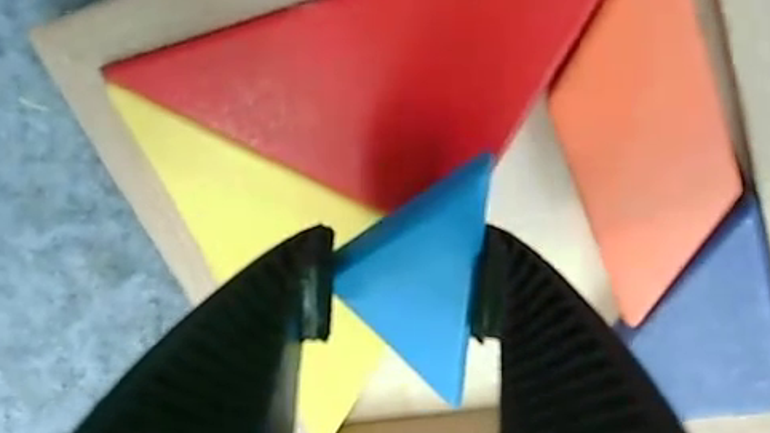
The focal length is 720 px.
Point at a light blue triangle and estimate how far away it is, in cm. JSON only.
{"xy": [417, 275], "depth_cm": 11.2}
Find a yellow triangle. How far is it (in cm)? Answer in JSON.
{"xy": [234, 187], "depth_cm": 13.5}
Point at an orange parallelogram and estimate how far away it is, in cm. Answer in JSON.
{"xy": [649, 117], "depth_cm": 11.5}
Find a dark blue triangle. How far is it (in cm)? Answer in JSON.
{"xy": [719, 323], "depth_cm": 13.1}
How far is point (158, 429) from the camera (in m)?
0.079
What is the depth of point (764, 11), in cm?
10.6
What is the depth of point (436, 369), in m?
0.118
